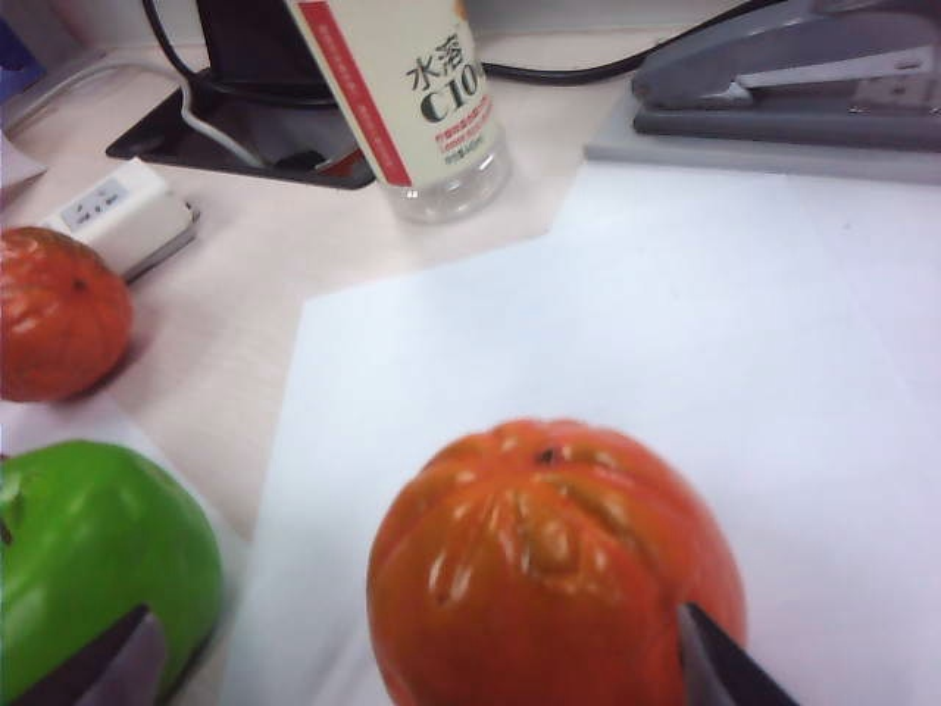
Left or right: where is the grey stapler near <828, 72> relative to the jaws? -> right
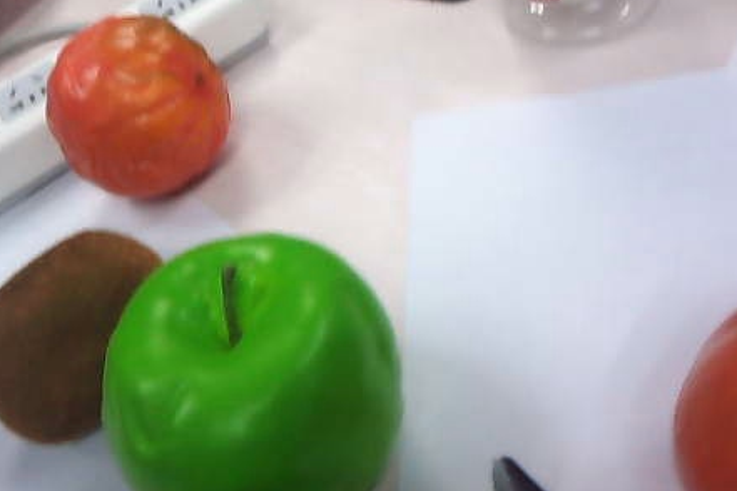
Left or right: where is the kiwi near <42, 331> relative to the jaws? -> left
